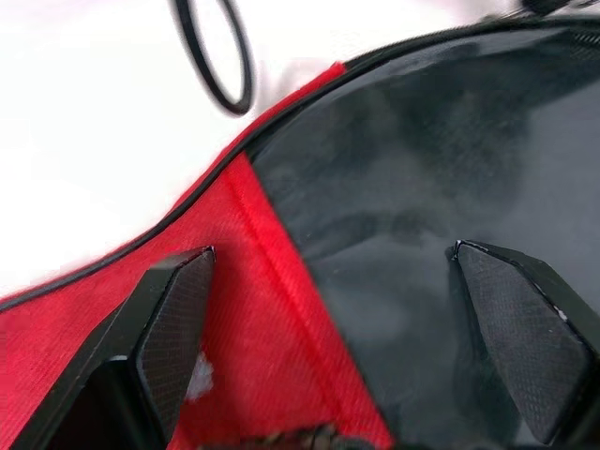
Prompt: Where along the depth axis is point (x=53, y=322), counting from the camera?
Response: Approximately 3.9 inches

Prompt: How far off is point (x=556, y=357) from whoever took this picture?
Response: Approximately 2.6 inches

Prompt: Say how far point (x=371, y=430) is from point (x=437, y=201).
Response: Approximately 2.5 inches

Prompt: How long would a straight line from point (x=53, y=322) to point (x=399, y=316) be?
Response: Approximately 3.7 inches

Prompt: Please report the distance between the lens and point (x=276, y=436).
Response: Approximately 3.5 inches

